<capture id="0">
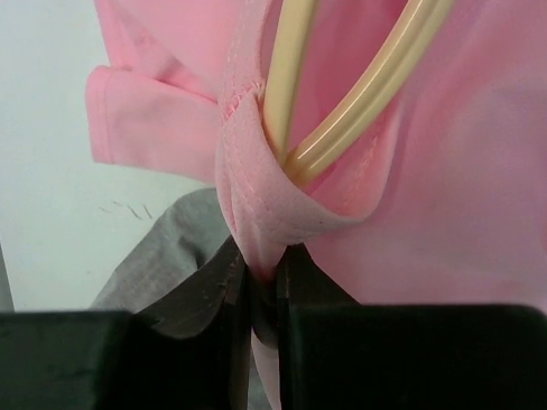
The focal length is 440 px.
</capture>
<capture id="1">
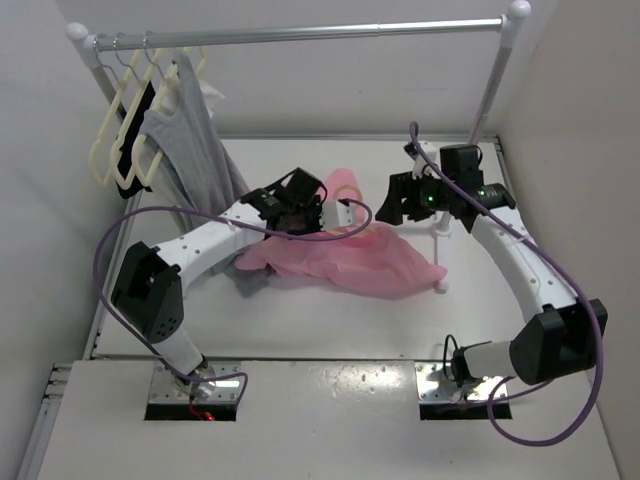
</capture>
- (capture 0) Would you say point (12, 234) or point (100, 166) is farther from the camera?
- point (12, 234)
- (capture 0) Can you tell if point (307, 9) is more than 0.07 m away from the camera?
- yes
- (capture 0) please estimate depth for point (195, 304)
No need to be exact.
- 0.08 m
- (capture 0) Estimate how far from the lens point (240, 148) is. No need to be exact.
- 0.10 m
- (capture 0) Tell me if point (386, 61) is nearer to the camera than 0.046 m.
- no
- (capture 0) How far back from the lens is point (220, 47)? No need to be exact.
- 0.29 m
